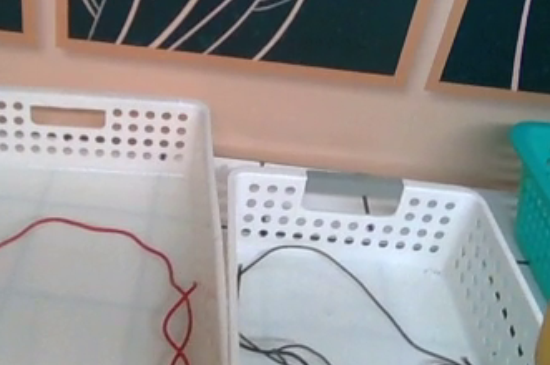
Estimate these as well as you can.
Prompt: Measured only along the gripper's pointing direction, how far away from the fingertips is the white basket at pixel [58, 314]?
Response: About 29.2 centimetres.

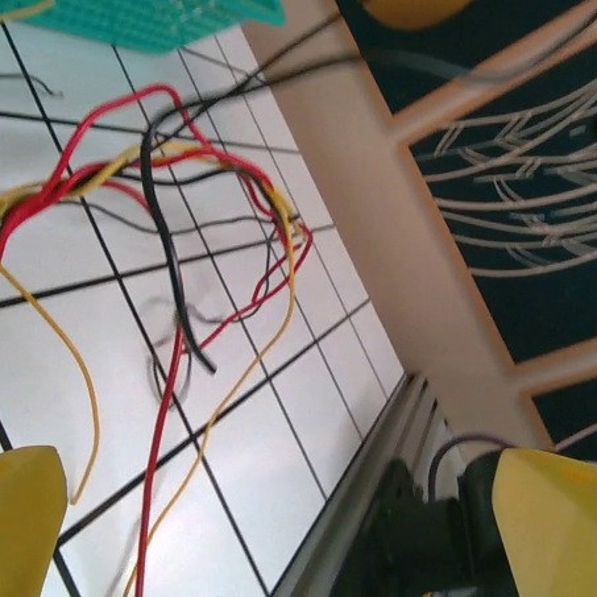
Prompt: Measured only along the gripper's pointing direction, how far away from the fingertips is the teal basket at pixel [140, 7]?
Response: About 30.1 centimetres.

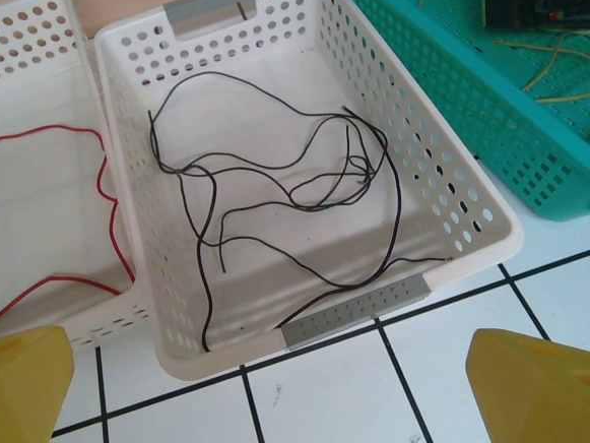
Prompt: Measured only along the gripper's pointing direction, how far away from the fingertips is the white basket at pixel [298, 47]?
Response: About 36.6 centimetres.

